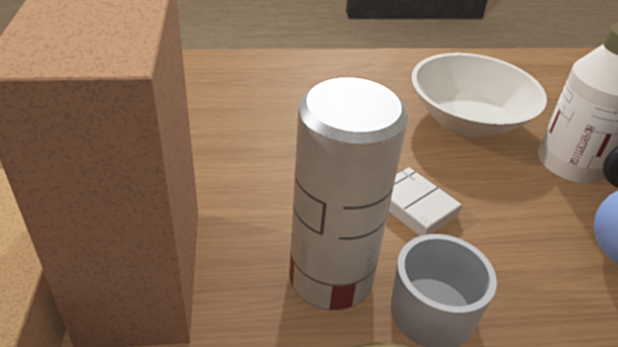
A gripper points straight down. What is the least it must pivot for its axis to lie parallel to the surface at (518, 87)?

35°

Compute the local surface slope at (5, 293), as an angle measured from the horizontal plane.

0°

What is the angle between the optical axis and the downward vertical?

49°

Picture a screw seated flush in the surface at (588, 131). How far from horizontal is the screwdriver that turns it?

0°

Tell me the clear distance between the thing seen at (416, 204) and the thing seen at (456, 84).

2.3 inches

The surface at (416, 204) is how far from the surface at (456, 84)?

6.9 inches

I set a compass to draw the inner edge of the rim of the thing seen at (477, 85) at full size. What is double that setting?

4.2 inches

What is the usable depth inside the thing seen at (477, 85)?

1.1 inches

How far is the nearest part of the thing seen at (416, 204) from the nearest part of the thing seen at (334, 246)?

1.8 inches

